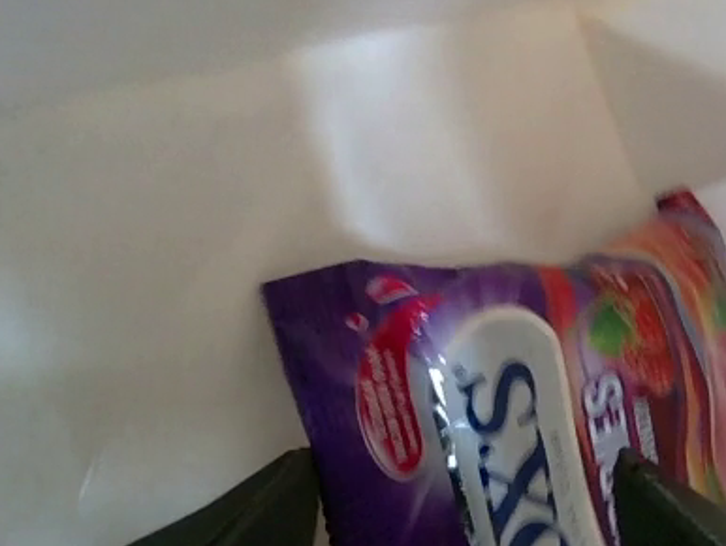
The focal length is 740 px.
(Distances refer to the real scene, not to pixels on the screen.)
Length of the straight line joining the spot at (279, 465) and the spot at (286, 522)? 0.6 inches.
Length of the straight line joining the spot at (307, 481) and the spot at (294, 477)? 0.2 inches.
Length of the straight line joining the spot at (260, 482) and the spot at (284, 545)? 0.4 inches.
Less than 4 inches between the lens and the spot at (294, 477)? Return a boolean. False
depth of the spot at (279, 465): 5.0 inches.
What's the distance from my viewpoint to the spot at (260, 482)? 4.7 inches.
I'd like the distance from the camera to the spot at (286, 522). 4.5 inches.
